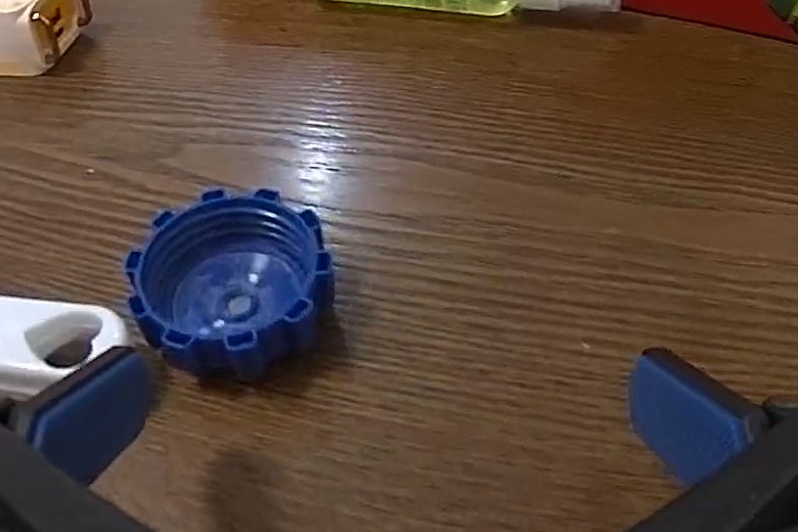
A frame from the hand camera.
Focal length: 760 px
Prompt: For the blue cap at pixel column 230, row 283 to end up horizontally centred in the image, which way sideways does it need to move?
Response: right

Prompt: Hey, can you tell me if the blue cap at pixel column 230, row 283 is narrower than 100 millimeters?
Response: yep

